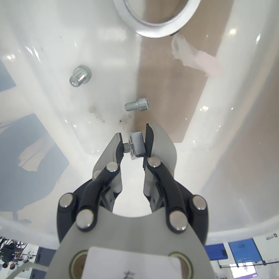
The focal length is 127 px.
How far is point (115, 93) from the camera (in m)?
0.114
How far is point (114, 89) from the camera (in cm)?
11.2
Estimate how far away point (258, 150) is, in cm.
12.9
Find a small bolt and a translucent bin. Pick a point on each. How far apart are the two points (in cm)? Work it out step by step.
Small bolt: at (142, 104), depth ≈ 11.4 cm
Translucent bin: at (247, 132), depth ≈ 14.3 cm
Difference in the image plane ≈ 12.5 cm
Depth difference = 14.3 - 11.4 = 2.9 cm
Total distance = √(difference in the image plane² + depth difference²) = √(12.5² + 2.9²) = 12.8 cm
